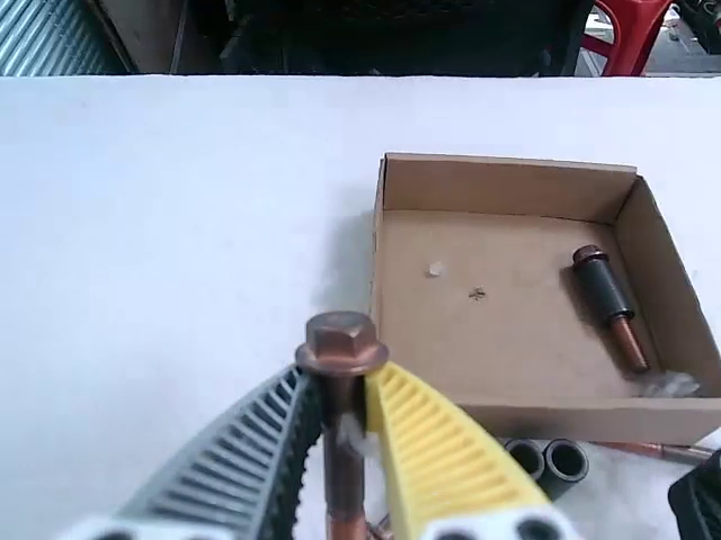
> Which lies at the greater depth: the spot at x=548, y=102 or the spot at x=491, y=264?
the spot at x=548, y=102
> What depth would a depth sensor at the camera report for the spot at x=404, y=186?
34.4cm
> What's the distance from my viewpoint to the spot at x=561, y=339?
31.4cm
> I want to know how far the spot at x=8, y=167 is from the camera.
34.7cm
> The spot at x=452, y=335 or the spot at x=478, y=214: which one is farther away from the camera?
the spot at x=478, y=214
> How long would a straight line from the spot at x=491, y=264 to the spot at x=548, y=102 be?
20.9cm
